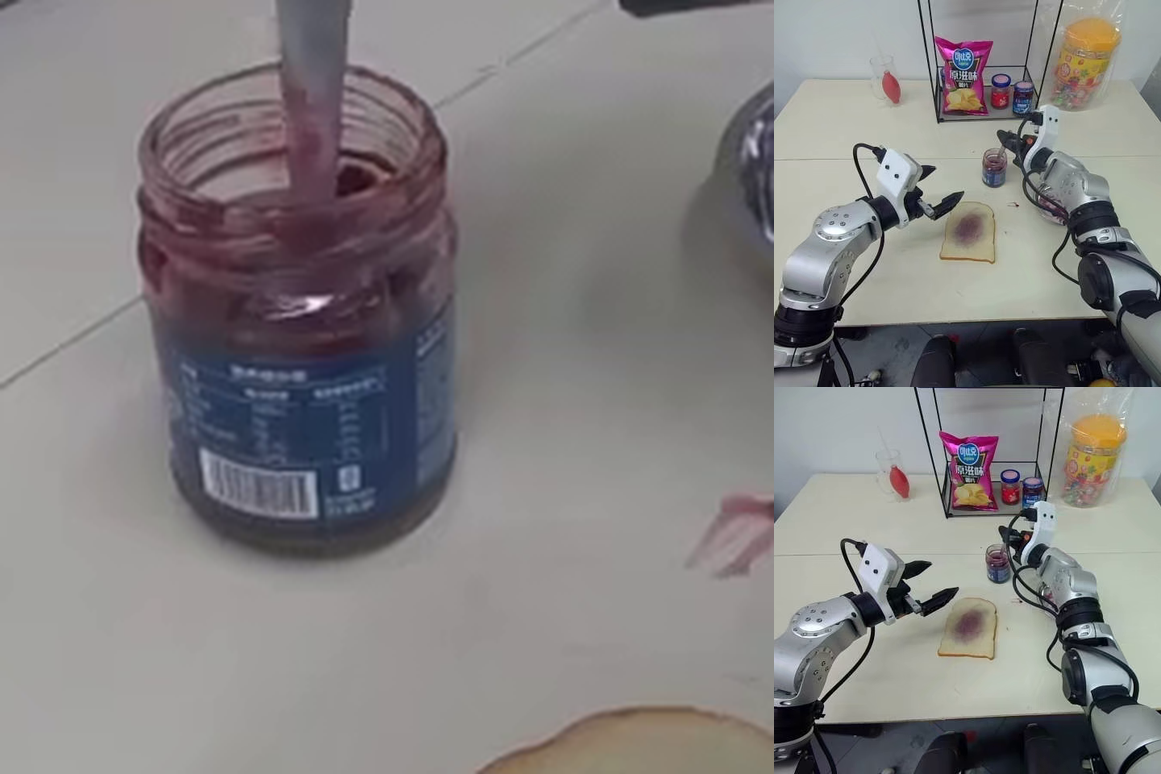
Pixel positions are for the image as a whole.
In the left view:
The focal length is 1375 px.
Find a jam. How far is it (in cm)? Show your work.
Position in the image: (304, 232)
Endpoints: (149, 309), (452, 309)
Size in the image = 452 − 149 = 303 px
True size ≈ 5.4 cm
Distance from the camera = focal length × true size ÷ size in the image = 1375 × 5.4 ÷ 303 = 24.5 cm
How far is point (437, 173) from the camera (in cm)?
23.0
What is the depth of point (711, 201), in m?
0.359
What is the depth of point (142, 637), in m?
0.263
